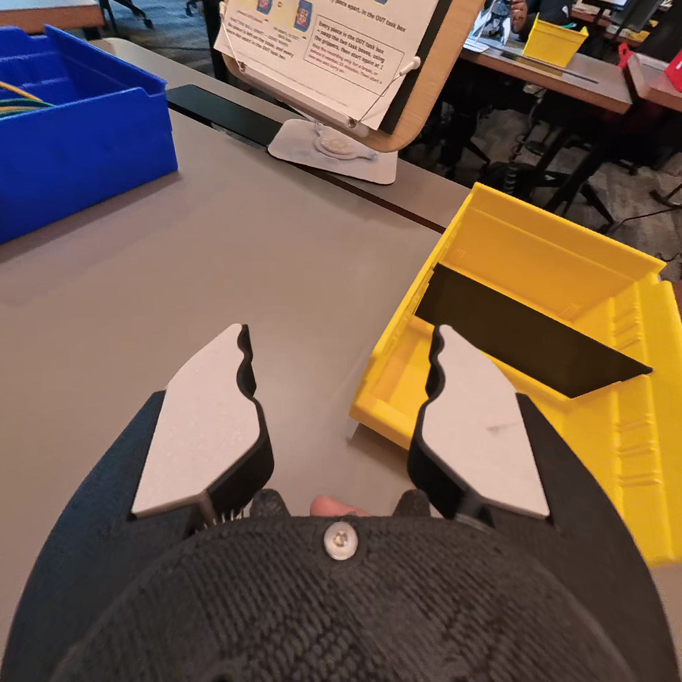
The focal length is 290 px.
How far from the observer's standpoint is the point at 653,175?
107.61 inches

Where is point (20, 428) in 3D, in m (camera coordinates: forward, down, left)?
(0.214, 0.065, 0.240)

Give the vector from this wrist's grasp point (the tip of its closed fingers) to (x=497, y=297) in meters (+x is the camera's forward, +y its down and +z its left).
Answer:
(0.117, -0.032, -0.143)

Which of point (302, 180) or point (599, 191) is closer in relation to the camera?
point (302, 180)

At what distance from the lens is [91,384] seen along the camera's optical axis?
0.24m

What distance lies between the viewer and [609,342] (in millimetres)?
296

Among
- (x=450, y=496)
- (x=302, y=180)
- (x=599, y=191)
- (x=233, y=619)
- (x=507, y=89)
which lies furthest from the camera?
(x=599, y=191)

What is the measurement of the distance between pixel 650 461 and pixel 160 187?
586 millimetres

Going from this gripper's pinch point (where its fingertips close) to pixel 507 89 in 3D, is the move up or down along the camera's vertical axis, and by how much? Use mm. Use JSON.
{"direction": "up", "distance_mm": 1081}

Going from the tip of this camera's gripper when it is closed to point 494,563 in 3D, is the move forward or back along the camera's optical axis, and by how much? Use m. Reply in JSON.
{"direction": "back", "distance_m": 0.097}

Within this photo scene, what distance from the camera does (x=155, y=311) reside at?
28.7 centimetres

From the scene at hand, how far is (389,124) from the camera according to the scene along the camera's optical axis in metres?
0.36

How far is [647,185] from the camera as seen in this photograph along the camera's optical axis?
8.395 ft

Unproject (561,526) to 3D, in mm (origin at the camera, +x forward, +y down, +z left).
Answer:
(56, 36, -43)

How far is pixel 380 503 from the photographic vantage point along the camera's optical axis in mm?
225

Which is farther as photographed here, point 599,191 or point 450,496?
point 599,191

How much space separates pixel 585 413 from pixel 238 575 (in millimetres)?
338

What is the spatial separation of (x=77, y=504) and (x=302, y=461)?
187mm

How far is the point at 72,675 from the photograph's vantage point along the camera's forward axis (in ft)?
0.12

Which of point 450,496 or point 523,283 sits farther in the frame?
point 523,283

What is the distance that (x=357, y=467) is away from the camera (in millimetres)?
238

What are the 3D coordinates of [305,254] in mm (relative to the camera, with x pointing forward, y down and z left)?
(369, -112, 46)

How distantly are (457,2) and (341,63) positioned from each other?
0.441 feet

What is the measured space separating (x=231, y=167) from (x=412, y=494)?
52.9 centimetres

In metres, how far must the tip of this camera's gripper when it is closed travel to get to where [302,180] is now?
0.41

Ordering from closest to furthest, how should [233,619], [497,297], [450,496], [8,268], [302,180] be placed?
[233,619], [450,496], [497,297], [8,268], [302,180]

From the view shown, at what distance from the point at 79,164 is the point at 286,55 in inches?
11.42
